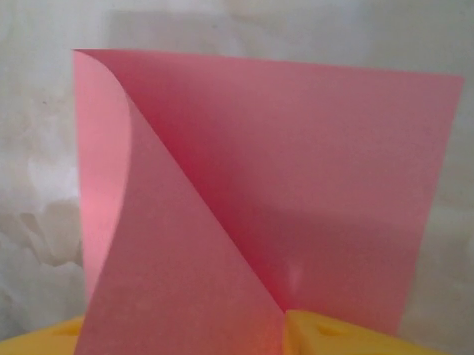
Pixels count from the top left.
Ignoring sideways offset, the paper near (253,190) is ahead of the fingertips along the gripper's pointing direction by 1.8 centimetres.
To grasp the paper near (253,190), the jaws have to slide right.
